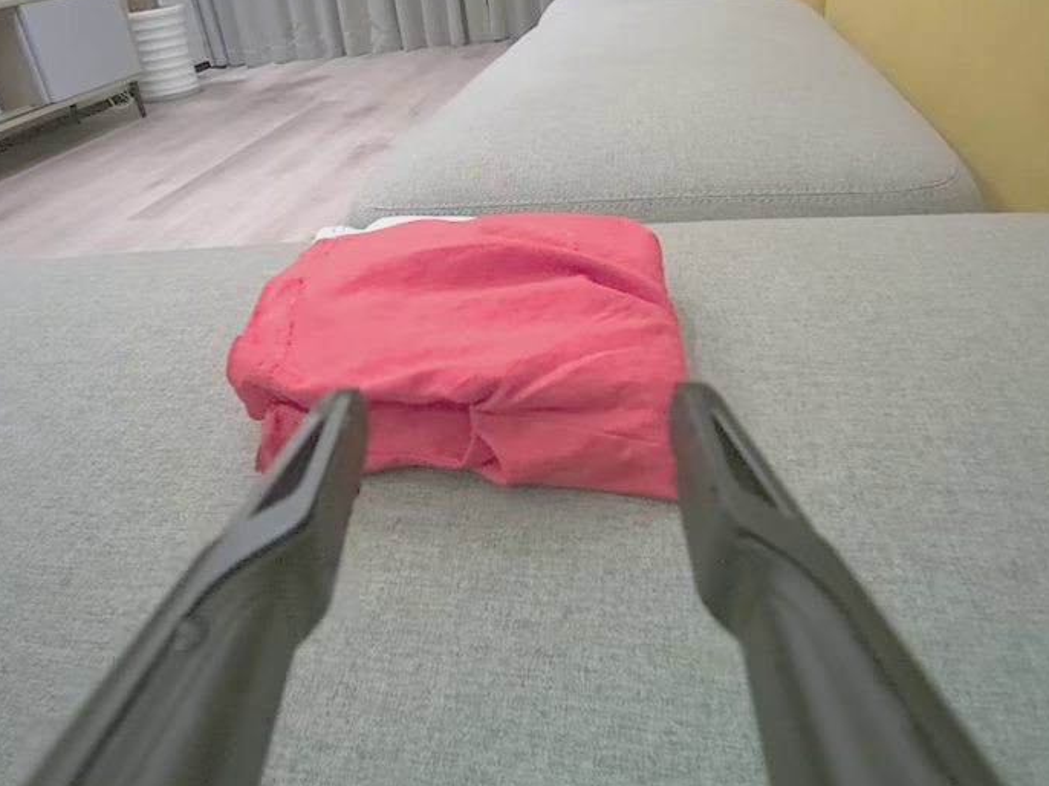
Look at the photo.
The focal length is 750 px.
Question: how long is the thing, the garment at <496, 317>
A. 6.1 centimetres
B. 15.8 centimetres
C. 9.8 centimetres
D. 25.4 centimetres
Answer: B

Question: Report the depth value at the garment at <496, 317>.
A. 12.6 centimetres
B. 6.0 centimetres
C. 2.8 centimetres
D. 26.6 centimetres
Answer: D

